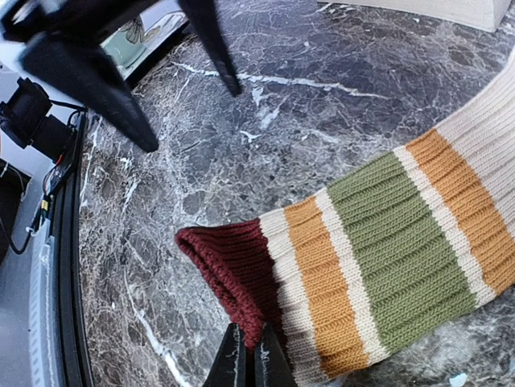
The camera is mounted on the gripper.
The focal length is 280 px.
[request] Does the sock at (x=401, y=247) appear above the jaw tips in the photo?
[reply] Yes.
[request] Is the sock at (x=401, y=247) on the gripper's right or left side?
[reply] Right.
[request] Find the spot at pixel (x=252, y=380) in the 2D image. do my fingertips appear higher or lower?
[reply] Higher.
